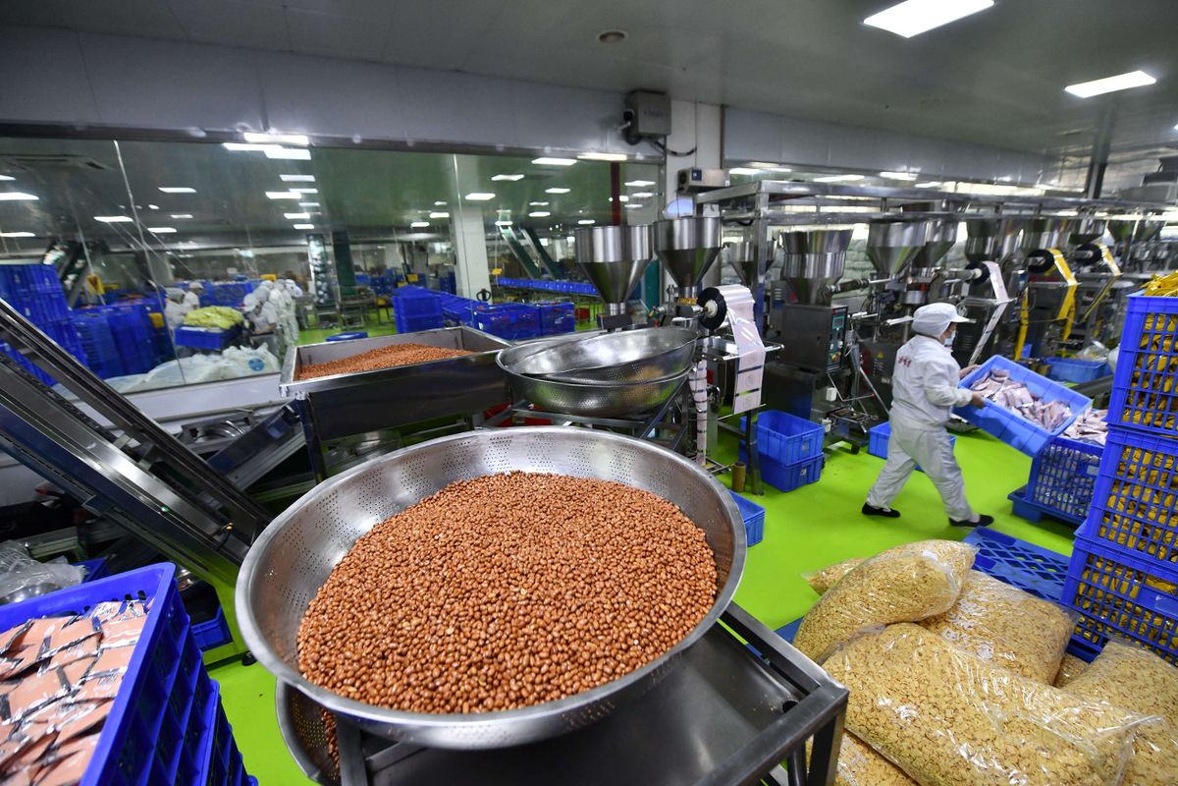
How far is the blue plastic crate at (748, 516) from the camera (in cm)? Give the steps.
Endpoints: (734, 492), (752, 546)
Real size ≈ 29.6 cm
Size in the image = √((752 − 734)² + (546 − 492)²) = 57 px
Focal length ≈ 470 px
Distance from the camera = focal length × real size ÷ size in the image = 470 × 29.6 ÷ 57 = 244.1 cm
